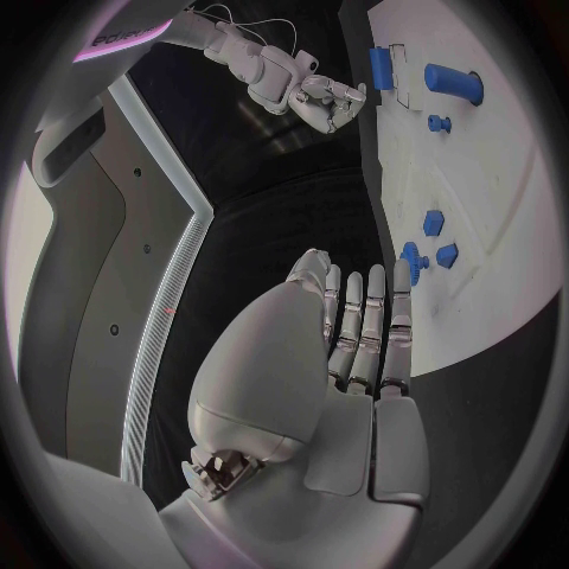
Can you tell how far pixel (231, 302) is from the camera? 1055 mm
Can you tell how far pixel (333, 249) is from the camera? 884 mm
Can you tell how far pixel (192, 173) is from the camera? 1431 mm
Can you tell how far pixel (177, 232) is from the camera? 1374 mm
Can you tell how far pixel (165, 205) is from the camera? 1205 mm
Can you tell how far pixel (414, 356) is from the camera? 216 mm
